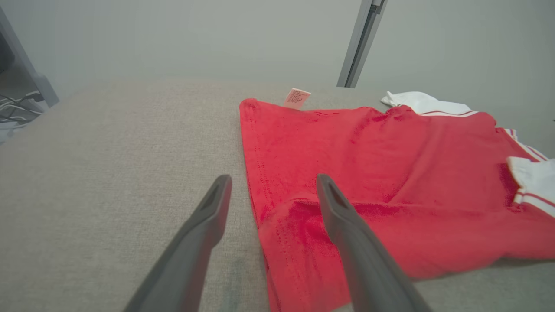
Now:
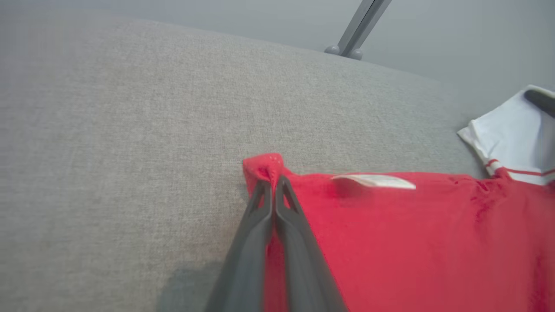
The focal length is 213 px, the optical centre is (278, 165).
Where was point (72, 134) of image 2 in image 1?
[174, 108]
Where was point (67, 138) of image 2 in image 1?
[172, 109]
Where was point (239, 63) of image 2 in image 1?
[250, 86]
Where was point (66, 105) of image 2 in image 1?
[172, 100]
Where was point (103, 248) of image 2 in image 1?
[184, 135]
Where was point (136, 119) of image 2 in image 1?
[199, 104]
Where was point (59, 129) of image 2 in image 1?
[169, 106]
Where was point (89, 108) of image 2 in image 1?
[181, 101]
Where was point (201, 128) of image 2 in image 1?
[227, 106]
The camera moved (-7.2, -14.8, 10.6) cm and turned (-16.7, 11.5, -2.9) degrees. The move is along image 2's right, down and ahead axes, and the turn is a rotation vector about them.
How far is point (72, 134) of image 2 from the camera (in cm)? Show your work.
Match in image 1: (174, 108)
Lens distortion: too large to triangulate
Estimated depth ≈ 11.8 cm
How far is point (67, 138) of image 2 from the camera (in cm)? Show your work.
Match in image 1: (172, 109)
Lens distortion: too large to triangulate
Estimated depth ≈ 11.6 cm
